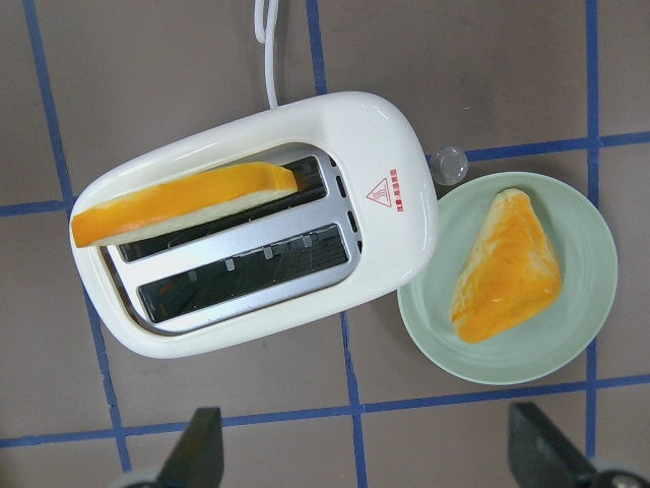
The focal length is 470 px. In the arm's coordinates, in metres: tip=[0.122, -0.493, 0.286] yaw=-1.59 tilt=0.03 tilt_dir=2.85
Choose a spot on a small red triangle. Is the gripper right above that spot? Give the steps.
Small red triangle: at (380, 193)
Spot straight below the gripper: (348, 308)
Gap right in the image ≈ 0.019 m
Gap up in the image ≈ 0.070 m
Image right, in the arm's axes = (cos(yaw), sin(yaw)) = (cos(-1.59), sin(-1.59)) = (-0.019, -1.000)
Image up, in the arm's axes = (-sin(yaw), cos(yaw)) = (1.000, -0.019)
Move = gap right * image right + gap up * image up = 0.019 * (-0.019, -1.000) + 0.070 * (1.000, -0.019) = (0.070, -0.020) m
Target = tip + move = (0.122, -0.493) + (0.070, -0.020) = (0.192, -0.513) m
Length of the move = sqrt(0.070^2 + (-0.020)^2) = 0.073 m
Lined up (within 0.02 m)? 0.073 >= 0.02, so no
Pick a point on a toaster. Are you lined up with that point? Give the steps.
Toaster: at (158, 280)
Spot straight below the gripper: (348, 308)
Gap right in the image ≈ -0.116 m
Gap up in the image ≈ 0.020 m
Image right, in the arm's axes = (cos(yaw), sin(yaw)) = (cos(-1.59), sin(-1.59)) = (-0.019, -1.000)
Image up, in the arm's axes = (-sin(yaw), cos(yaw)) = (1.000, -0.019)
Move = gap right * image right + gap up * image up = -0.116 * (-0.019, -1.000) + 0.020 * (1.000, -0.019) = (0.022, 0.116) m
Target = tip + move = (0.122, -0.493) + (0.022, 0.116) = (0.144, -0.377) m
Length of the move = sqrt(0.022^2 + 0.116^2) = 0.118 m
Lined up (within 0.02 m)? 0.118 >= 0.02, so no
